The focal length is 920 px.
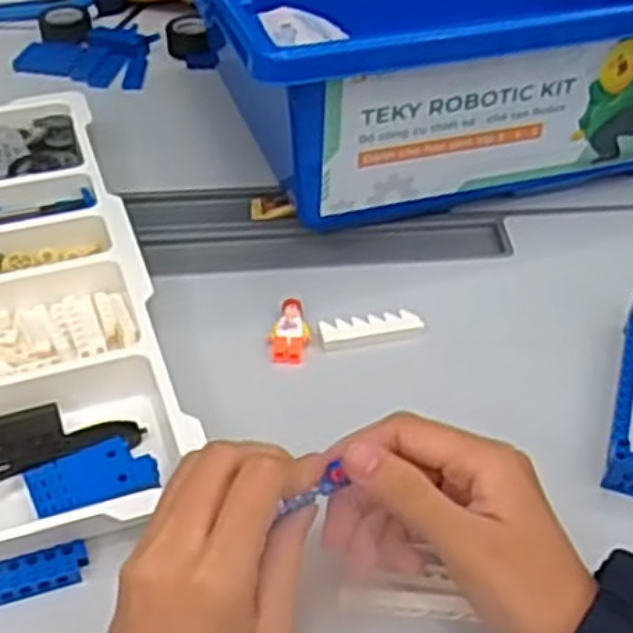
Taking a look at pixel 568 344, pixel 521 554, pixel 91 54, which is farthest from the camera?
pixel 91 54

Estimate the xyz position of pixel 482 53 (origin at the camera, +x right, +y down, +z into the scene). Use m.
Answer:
(0.093, -0.147, 0.525)

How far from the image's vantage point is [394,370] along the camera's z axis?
1.679 ft

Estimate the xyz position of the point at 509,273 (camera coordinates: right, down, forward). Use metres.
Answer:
(0.120, -0.026, 0.572)

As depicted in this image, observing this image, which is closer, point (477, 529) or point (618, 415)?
point (477, 529)

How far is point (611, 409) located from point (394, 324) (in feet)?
0.423

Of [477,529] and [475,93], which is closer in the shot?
[477,529]

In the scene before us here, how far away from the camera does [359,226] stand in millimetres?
620

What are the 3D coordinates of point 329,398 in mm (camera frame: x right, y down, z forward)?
(7, 45, 499)

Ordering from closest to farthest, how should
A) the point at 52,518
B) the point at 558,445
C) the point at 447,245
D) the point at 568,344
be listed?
the point at 52,518, the point at 558,445, the point at 568,344, the point at 447,245

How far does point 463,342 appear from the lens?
524 millimetres

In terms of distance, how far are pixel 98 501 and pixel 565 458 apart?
23.0 cm

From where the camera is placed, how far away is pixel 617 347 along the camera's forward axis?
1.678ft

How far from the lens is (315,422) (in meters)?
0.486

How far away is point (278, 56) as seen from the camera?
19.09 inches

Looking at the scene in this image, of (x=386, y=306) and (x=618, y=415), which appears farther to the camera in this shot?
(x=386, y=306)

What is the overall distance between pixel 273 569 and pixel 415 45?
0.985ft

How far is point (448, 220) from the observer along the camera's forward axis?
615mm

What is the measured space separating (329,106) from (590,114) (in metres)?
0.177

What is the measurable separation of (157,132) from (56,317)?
20.7cm

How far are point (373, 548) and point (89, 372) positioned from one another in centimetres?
18.6

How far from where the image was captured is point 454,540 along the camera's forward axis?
34.2cm

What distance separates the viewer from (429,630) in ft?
1.288
